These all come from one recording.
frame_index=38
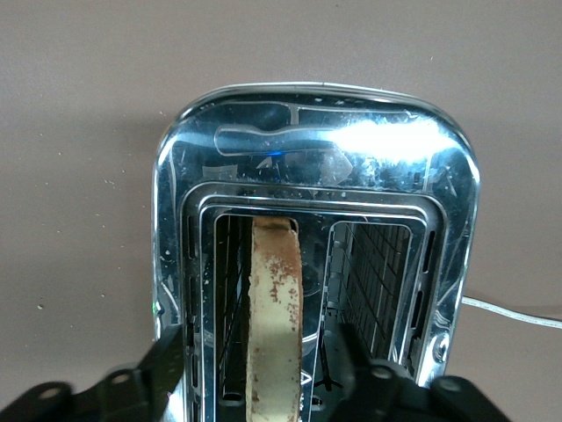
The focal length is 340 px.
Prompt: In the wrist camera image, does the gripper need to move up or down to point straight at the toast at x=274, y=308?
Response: up

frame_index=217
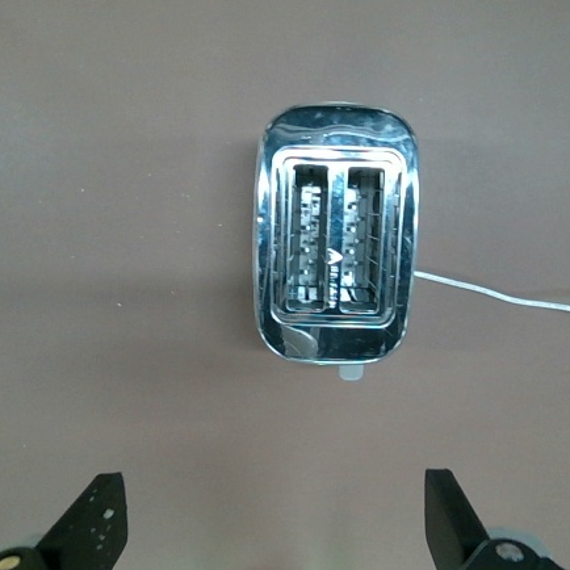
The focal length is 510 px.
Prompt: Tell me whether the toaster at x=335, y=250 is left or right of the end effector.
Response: right

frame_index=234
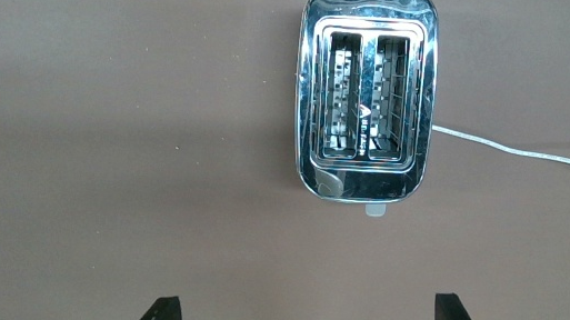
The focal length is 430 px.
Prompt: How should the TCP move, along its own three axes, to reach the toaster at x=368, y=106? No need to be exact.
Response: right 5 centimeters, up 7 centimeters, forward 33 centimeters

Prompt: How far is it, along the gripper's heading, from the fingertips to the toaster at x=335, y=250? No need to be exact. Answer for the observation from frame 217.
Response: ~33 centimeters

